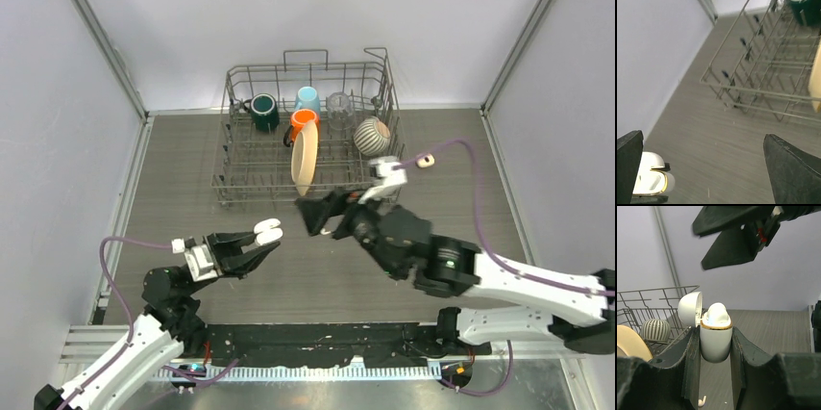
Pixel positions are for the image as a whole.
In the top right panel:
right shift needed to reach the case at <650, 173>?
No.

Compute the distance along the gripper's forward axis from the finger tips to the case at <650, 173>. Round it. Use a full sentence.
Projected onto the approach axis, the distance from the fingertips to the case at <650, 173> comes to 0.01 m.

